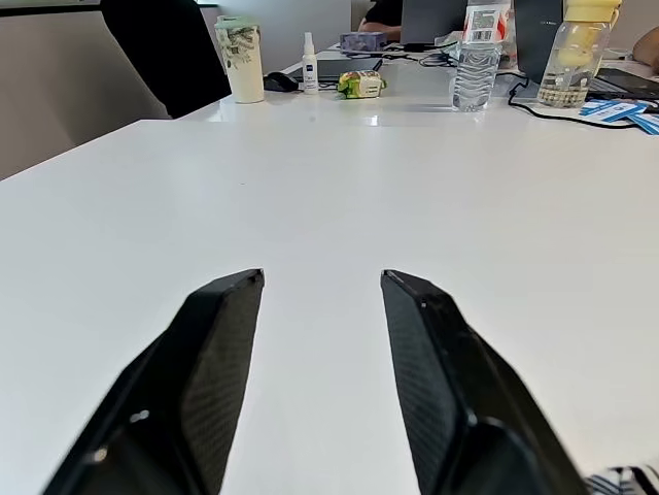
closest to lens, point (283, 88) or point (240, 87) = Point (240, 87).
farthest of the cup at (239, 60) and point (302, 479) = The cup at (239, 60).
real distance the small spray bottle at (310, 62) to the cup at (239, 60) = 17.2 centimeters.
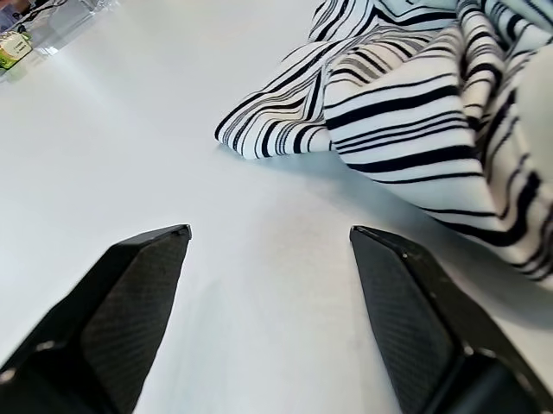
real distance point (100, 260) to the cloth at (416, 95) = 10.2 centimeters.
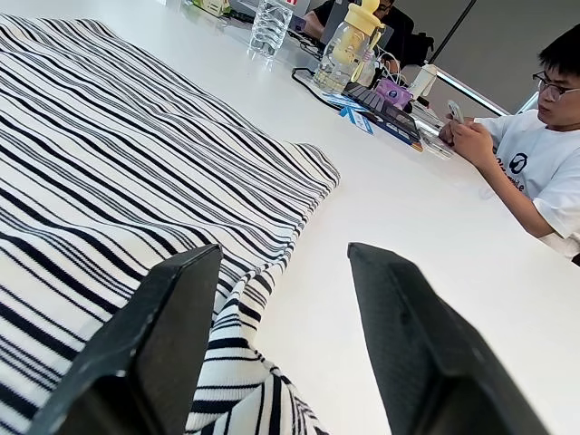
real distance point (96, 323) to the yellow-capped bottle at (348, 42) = 69.7 centimeters.
